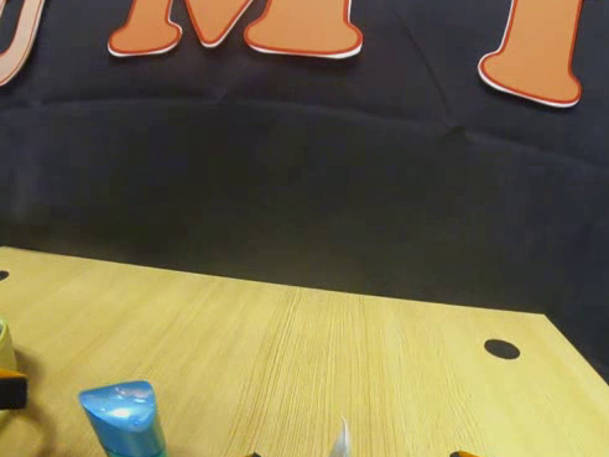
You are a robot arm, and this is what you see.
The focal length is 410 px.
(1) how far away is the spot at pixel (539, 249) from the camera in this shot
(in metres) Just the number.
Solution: 0.546
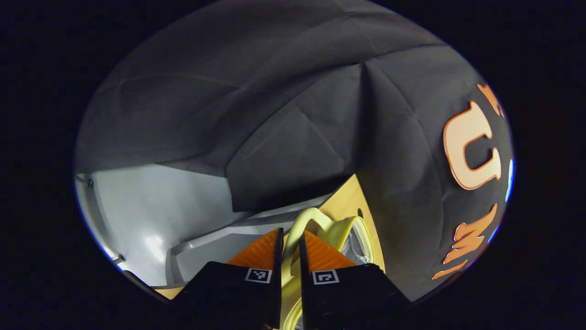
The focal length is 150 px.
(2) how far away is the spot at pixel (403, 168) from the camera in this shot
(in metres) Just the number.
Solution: 0.419
